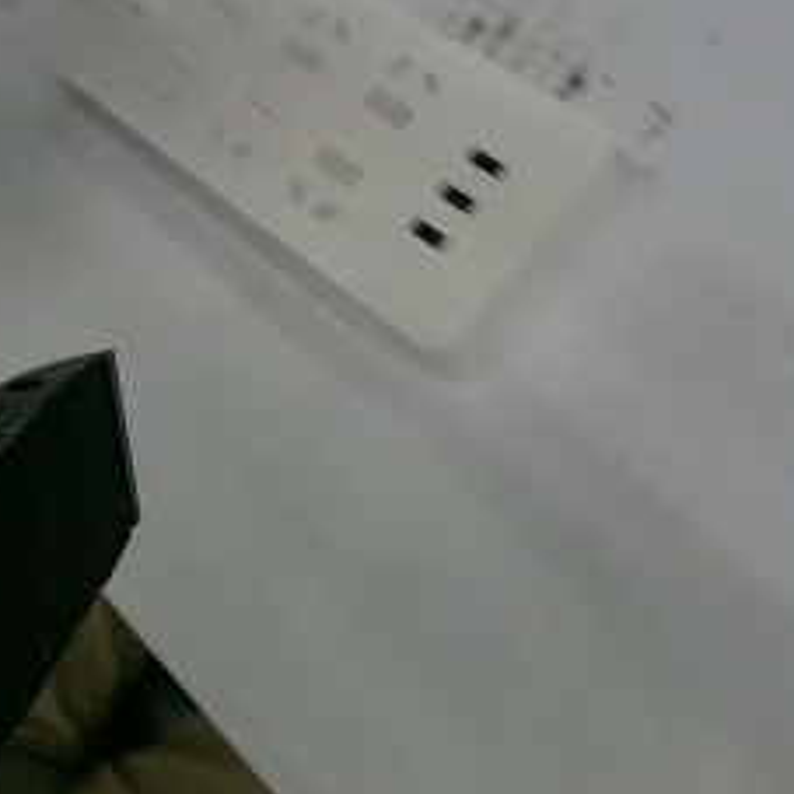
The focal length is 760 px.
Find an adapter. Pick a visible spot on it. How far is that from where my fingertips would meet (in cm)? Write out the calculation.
Where the fingertips would meet: pixel (464, 424), depth ~ 11.2 cm
Adapter: pixel (414, 169), depth ~ 23.8 cm
Ahead = object depth - fingertip depth = 23.8 - 11.2 = 12.6 cm
Right of the fingertips ~ -0.6 cm
Down from the fingertips ~ -7.2 cm
Distance = sqrt(ahead**2 + right**2 + down**2) = sqrt(12.6**2 + (-0.6)**2 + (-7.2)**2) = 14.5 cm
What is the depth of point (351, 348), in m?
0.260
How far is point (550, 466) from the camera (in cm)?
23.1
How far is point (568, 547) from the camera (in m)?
0.223
